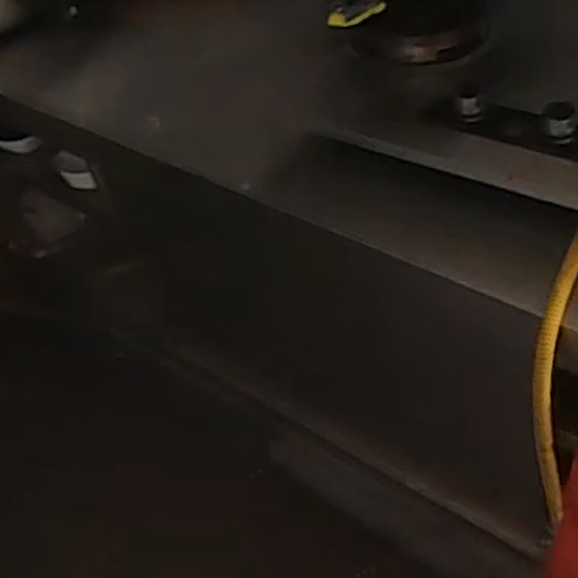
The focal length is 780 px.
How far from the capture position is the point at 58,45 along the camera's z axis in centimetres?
151.1

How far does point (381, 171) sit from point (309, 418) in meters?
0.797

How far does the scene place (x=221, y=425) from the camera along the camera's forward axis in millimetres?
1694

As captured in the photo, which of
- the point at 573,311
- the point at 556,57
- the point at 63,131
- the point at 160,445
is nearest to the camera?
the point at 573,311

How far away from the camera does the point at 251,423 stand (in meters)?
1.669

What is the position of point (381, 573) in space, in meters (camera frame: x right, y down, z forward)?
(0.177, 0.520, 1.537)

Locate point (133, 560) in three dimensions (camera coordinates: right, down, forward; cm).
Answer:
(-30.6, 53.3, 169.2)

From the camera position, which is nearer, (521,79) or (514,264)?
(514,264)

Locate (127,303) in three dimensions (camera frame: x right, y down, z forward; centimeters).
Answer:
(-37.0, 2.5, 185.6)

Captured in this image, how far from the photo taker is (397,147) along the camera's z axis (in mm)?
896

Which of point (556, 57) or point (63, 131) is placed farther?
point (63, 131)

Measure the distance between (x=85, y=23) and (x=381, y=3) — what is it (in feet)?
2.767

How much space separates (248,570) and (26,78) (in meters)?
1.072

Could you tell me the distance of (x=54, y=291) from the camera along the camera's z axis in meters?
1.898

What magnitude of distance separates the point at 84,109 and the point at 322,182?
1.572 ft

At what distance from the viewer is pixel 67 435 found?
1.745 meters

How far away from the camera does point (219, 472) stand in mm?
1696

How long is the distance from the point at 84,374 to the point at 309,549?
0.590 m

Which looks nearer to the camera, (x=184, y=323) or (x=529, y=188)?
(x=529, y=188)

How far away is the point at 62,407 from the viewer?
175.2 cm

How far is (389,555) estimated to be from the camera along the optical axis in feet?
5.015

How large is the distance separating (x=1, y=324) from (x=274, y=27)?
1.021 metres

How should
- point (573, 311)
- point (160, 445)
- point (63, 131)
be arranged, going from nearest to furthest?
point (573, 311) → point (63, 131) → point (160, 445)
